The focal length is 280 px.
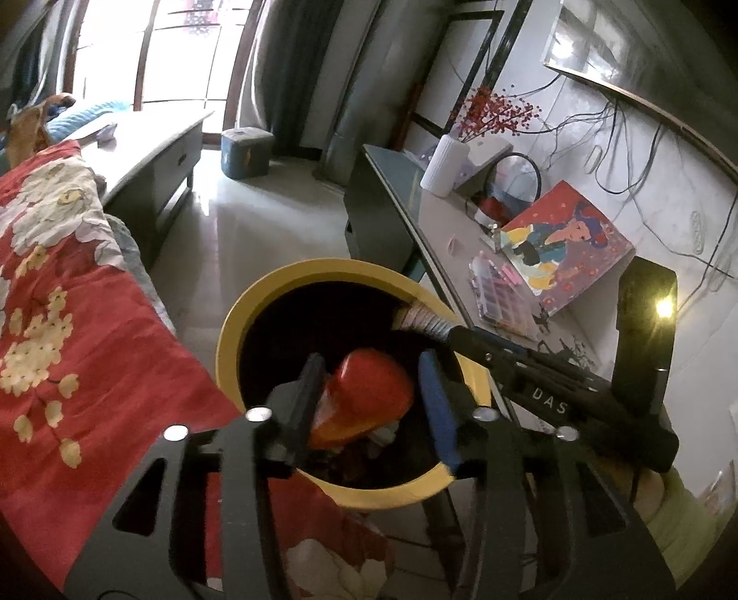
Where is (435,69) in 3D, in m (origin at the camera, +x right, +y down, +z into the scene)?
(0.384, -1.294, 1.232)

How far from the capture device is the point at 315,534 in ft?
0.32

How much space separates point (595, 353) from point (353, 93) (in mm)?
1627

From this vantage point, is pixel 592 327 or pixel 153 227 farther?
pixel 153 227

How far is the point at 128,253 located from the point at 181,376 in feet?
0.76

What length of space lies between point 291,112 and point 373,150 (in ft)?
2.90

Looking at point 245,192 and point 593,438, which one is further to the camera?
point 245,192

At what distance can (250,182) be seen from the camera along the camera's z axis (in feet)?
4.66

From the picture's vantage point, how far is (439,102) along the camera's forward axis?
123.1 centimetres

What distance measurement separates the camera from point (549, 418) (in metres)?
0.11

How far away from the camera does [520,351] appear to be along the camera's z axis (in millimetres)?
190

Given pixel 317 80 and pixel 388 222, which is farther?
pixel 317 80

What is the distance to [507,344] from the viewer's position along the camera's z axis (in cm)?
19.8

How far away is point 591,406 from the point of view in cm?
9.5

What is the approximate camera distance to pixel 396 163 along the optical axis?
98.1 cm

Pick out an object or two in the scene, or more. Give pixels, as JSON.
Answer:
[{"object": "tilted red can", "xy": [365, 397]}]

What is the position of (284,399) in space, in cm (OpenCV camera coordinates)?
(-2.8, 3.5, 8.6)

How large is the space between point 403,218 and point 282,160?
1.42 metres
